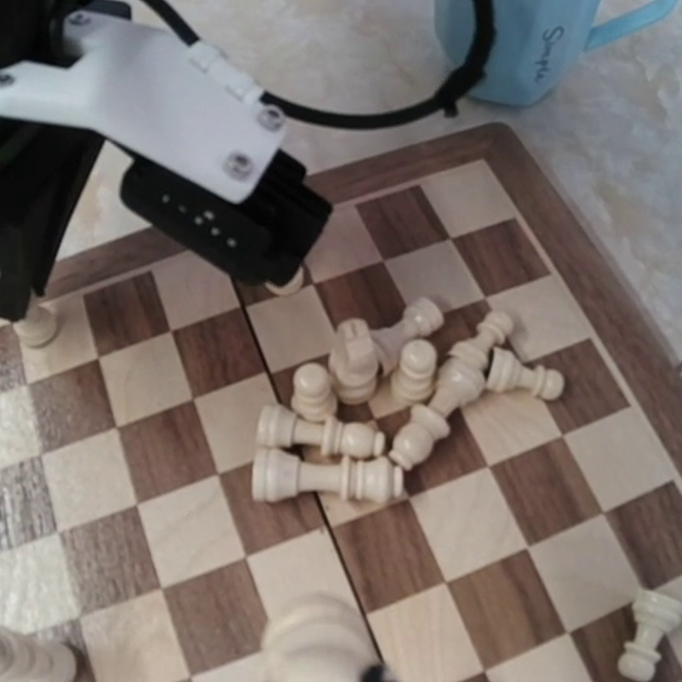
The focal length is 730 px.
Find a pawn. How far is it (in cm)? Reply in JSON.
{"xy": [313, 395], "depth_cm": 23.5}
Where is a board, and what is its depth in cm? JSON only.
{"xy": [87, 517], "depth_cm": 24.4}
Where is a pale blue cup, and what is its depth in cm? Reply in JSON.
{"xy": [544, 32], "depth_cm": 30.2}
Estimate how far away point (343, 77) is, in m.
0.377
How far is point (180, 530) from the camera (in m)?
0.240
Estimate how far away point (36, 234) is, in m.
0.217
